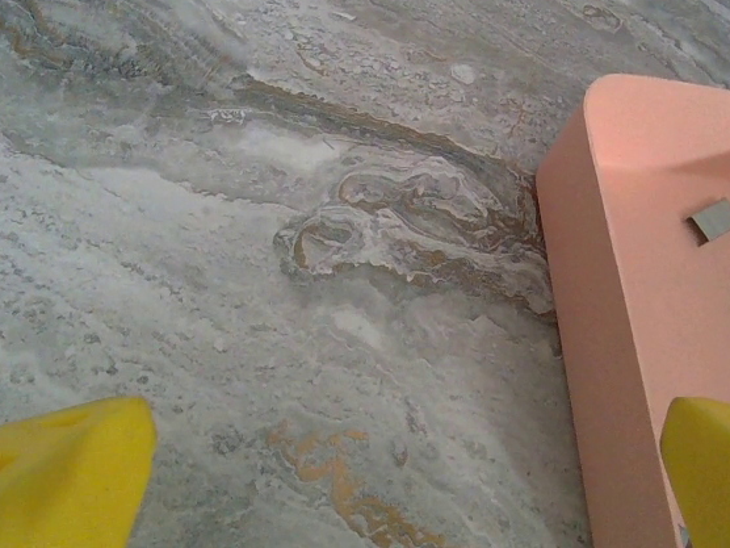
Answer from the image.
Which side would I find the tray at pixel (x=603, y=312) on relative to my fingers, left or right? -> Right.
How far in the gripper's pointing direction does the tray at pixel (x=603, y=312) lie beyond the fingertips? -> ~5 cm.
